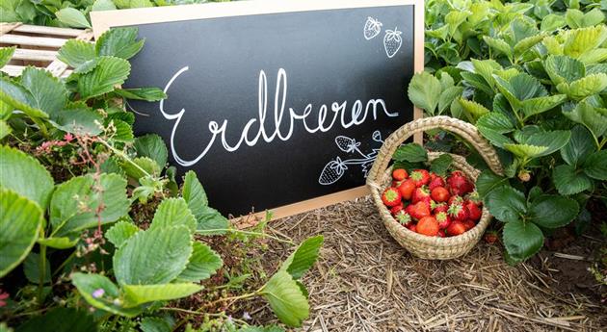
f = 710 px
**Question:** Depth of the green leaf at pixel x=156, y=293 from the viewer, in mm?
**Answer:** Looks like 865mm.

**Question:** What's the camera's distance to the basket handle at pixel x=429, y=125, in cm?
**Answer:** That's 140.3cm.

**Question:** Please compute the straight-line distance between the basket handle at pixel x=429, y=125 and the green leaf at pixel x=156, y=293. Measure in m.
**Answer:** Approximately 0.726m.

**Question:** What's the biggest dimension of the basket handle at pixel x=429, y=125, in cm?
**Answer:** I make the basket handle at pixel x=429, y=125 about 21.4cm.

